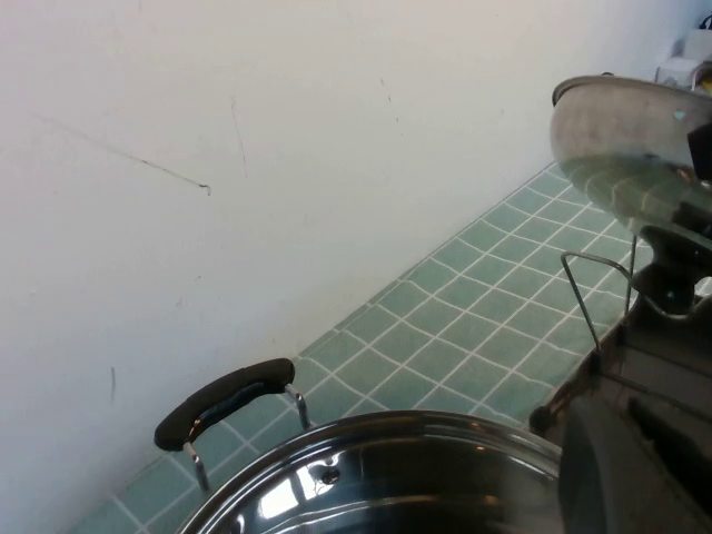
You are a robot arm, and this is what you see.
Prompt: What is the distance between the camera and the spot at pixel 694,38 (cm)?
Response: Its depth is about 109.3 centimeters.

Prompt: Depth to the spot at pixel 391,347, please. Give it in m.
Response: 0.655 meters from the camera.

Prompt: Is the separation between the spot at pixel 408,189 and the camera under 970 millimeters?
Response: yes

